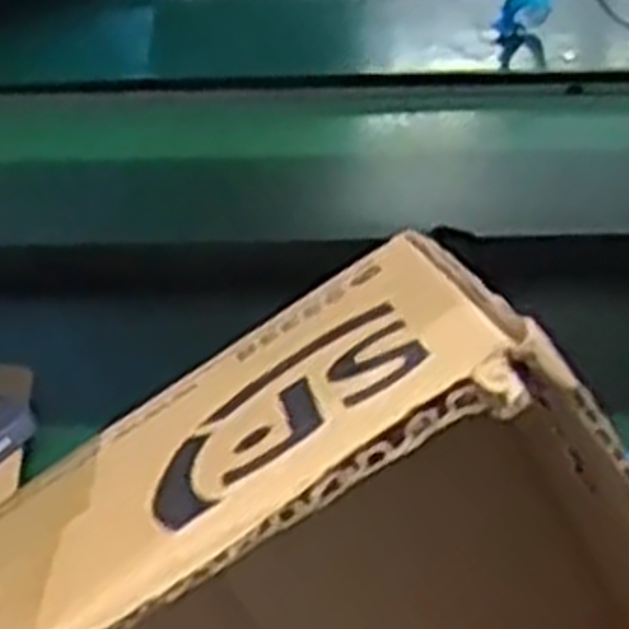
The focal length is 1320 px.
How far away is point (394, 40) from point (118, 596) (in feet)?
4.561

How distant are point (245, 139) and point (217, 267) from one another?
0.359 m

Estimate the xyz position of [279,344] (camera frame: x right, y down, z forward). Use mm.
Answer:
(-7, 6, 261)

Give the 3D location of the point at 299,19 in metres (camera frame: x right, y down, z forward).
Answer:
(-0.018, -0.351, 1.586)

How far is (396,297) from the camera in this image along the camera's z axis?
0.799ft

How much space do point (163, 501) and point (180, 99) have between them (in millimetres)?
1005

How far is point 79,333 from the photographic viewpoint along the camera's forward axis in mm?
880

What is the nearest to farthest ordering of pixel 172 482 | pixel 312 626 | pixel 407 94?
pixel 172 482 < pixel 312 626 < pixel 407 94

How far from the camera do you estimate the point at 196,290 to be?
2.822 ft

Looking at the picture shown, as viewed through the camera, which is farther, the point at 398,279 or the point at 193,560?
the point at 398,279

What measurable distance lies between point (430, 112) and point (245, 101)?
171mm

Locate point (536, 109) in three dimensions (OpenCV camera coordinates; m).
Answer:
(0.190, -0.176, 1.145)

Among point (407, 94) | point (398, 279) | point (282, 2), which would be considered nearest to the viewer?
point (398, 279)

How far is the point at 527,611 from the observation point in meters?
0.291

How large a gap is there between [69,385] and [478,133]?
1.466 ft

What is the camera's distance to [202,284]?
2.821ft

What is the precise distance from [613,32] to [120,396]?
0.806 metres

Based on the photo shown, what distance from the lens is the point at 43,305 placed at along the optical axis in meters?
0.880

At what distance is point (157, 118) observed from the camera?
1211mm

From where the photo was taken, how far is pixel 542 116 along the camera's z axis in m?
1.139

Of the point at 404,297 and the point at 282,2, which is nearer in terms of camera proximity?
the point at 404,297

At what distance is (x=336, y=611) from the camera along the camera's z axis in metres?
0.290

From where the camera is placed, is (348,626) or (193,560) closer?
(193,560)
